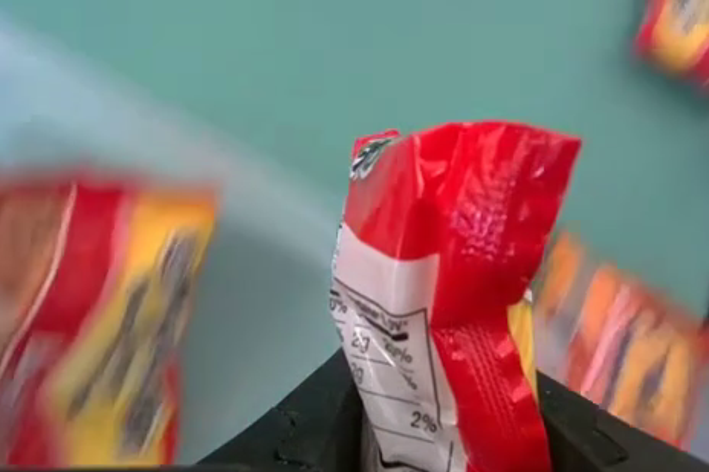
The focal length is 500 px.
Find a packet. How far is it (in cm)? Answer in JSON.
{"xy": [450, 330], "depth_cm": 6.7}
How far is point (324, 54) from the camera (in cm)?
23.6
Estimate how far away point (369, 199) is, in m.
0.072
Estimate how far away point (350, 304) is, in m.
0.076
